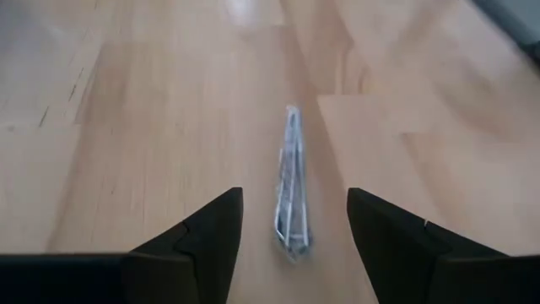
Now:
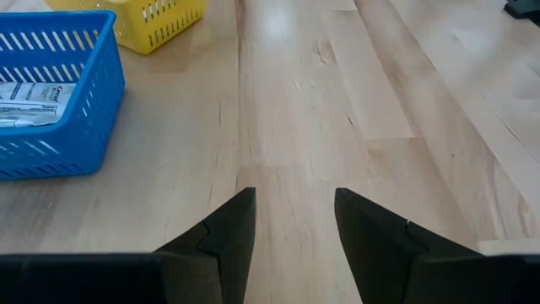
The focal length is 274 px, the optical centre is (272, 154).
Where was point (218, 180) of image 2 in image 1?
[79, 57]
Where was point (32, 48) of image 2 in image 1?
out of view
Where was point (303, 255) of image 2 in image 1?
[150, 111]
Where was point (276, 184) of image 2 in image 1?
[138, 61]
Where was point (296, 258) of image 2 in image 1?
[142, 113]
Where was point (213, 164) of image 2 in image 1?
[78, 45]
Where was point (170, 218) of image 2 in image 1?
[21, 84]
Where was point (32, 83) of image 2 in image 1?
out of view
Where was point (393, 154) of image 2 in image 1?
[259, 43]
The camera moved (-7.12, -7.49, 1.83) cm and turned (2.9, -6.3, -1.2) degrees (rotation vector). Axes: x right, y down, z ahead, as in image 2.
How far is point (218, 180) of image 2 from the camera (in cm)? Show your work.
Same point in image 1: (79, 57)
Lens distortion: small
Corrected for the turn = (79, 57) rotated by (-2.9, 6.3, 1.2) degrees = (125, 75)
Disparity in y = 75 - 180 = -105 px
Pixels from centre = 75 - 154 = -79 px
Depth = (focal length · move down - pixels from centre · move ahead) / disparity = (274 · (-7.49) - (-79) · 1.83) / (-105) = (-2052.26 - (-144.57)) / (-105) = -1907.69 / (-105) = 18.2 cm
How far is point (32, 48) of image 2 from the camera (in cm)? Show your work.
Same point in image 1: out of view, so can't triangulate
Depth by eye ≈ 19.8 cm
